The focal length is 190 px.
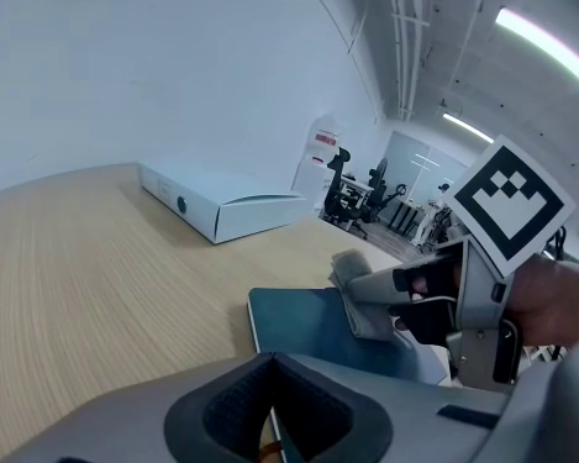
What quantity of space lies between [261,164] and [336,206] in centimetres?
133.6

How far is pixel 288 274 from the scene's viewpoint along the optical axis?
0.250 metres

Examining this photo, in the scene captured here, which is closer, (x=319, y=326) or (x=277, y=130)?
(x=319, y=326)

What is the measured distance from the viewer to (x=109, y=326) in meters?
0.101

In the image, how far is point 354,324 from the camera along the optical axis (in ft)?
0.556

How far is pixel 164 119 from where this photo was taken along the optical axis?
0.630 metres

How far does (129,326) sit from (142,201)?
0.289m

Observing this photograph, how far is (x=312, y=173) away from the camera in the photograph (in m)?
1.806

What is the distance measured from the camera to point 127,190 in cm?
33.2

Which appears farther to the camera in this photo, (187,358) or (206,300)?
(206,300)

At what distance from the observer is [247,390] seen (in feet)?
0.216

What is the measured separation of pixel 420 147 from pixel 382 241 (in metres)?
2.765

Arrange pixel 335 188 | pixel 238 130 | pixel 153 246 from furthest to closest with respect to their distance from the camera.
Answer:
pixel 335 188 → pixel 238 130 → pixel 153 246

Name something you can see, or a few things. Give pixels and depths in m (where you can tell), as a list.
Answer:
- desk [56,275]
- notebook [305,319]: 0.162 m
- white box [222,206]: 0.229 m

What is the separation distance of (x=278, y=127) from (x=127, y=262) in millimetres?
1395

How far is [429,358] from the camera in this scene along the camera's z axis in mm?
157

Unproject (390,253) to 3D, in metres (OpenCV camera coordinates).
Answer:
(1.647, 0.326, 2.872)

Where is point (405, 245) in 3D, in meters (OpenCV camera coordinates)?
(2.475, 0.233, 3.711)
